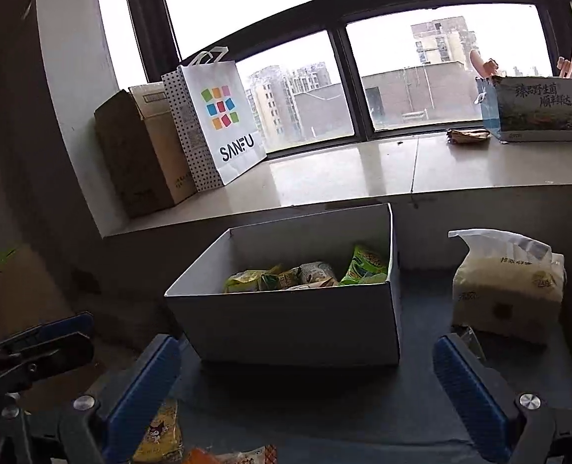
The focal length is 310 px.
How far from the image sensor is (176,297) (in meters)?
0.372

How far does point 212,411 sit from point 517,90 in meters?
0.835

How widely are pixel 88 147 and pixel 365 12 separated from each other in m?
0.983

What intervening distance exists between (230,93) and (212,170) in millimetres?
302

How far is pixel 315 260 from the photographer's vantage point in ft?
1.688

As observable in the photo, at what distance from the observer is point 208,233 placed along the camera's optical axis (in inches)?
25.32

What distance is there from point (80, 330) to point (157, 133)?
2.418ft

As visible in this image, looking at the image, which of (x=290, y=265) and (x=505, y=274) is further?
(x=290, y=265)

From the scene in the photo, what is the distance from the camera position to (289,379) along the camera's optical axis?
1.136ft

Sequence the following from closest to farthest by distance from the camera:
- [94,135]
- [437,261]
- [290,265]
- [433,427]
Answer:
[433,427]
[437,261]
[290,265]
[94,135]

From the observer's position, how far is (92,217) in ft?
2.804

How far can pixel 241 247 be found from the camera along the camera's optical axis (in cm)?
55.6

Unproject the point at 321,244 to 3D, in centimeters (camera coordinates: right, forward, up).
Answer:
(5.8, 50.0, -2.0)

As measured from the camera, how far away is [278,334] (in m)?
0.343

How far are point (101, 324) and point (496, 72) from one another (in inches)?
61.87

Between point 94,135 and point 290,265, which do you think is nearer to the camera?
point 290,265

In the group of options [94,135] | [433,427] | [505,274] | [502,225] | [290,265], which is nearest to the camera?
[433,427]

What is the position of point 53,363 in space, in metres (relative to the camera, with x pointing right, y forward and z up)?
(-0.125, 0.116, -0.067)

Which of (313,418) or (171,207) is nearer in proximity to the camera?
(313,418)

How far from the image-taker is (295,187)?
64.2 cm

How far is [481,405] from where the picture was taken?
0.063 meters

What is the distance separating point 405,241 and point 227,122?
730 millimetres

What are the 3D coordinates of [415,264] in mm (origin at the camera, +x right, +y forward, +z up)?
(215, 475, -53)
